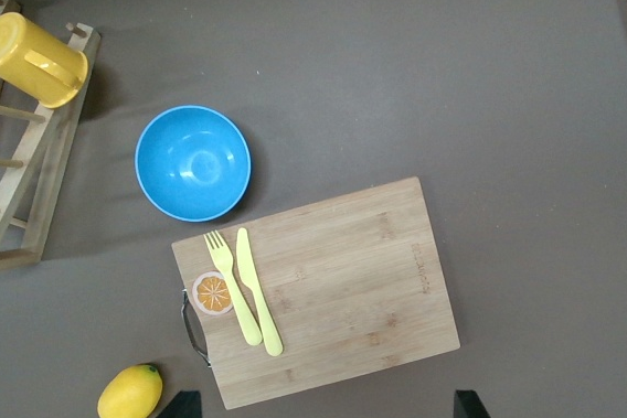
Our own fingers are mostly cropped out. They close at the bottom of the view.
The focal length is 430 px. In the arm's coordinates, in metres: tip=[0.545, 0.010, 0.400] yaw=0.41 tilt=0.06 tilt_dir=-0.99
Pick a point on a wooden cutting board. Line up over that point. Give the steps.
Wooden cutting board: at (331, 289)
Going straight down, the gripper lands at: (344, 242)
Offset right in the picture ≈ -0.018 m
Offset up in the picture ≈ -0.061 m
Picture right, in the arm's axes = (cos(yaw), sin(yaw)) = (cos(0.41), sin(0.41)) = (0.917, 0.399)
Picture up, in the arm's axes = (-sin(yaw), cos(yaw)) = (-0.399, 0.917)
Move = offset right × picture right + offset up × picture up = -0.018 × (0.917, 0.399) + (-0.061) × (-0.399, 0.917) = (0.008, -0.063) m
Goal = tip + move = (0.545, 0.010) + (0.008, -0.063) = (0.553, -0.053) m
Length of the move = √(0.008² + (-0.063)²) = 0.064 m
Already lined up (within 0.02 m)? 0.064 ≥ 0.02, so no
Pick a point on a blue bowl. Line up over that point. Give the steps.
Blue bowl: at (194, 164)
Going straight down, the gripper lands at: (344, 242)
Offset right in the picture ≈ -0.187 m
Offset up in the picture ≈ 0.103 m
Picture right, in the arm's axes = (cos(yaw), sin(yaw)) = (cos(0.41), sin(0.41)) = (0.917, 0.399)
Picture up, in the arm's axes = (-sin(yaw), cos(yaw)) = (-0.399, 0.917)
Move = offset right × picture right + offset up × picture up = -0.187 × (0.917, 0.399) + 0.103 × (-0.399, 0.917) = (-0.213, 0.020) m
Goal = tip + move = (0.545, 0.010) + (-0.213, 0.020) = (0.332, 0.030) m
Length of the move = √((-0.213)² + 0.020²) = 0.214 m
Already lined up (within 0.02 m)? 0.214 ≥ 0.02, so no
